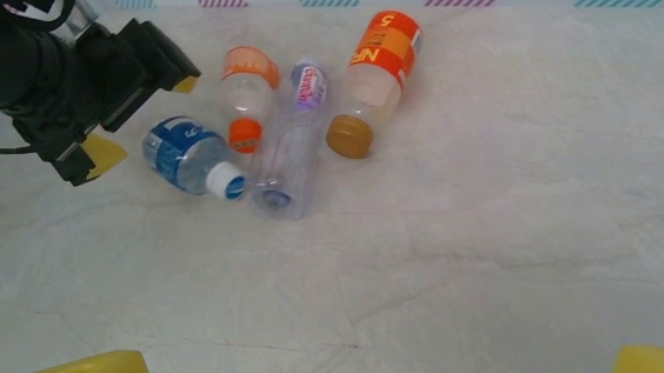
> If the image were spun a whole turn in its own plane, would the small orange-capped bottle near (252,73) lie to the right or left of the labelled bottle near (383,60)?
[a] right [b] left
[b] left
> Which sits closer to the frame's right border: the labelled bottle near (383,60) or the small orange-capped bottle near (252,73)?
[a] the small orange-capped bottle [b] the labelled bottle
[b] the labelled bottle
